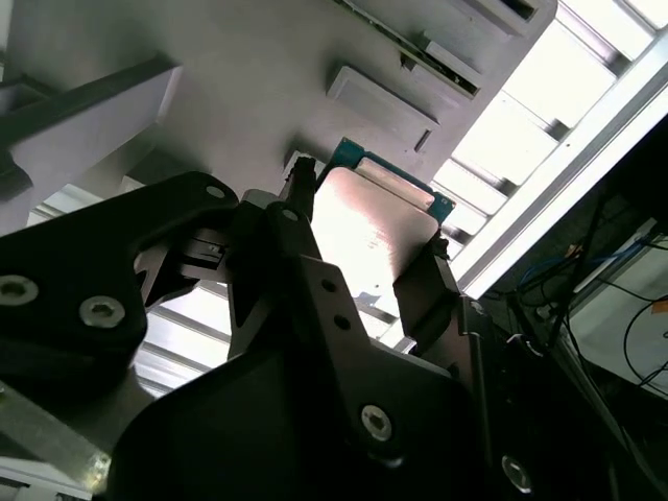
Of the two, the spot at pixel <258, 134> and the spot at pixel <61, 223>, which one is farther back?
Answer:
The spot at pixel <258, 134>.
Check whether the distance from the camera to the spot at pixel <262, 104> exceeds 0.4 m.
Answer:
No.
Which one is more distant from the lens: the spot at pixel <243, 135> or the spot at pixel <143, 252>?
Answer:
The spot at pixel <243, 135>.
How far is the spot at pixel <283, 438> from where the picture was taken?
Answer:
About 0.063 m.
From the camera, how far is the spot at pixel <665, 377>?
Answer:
About 1.367 m.
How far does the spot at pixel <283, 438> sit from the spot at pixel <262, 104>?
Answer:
About 0.183 m.
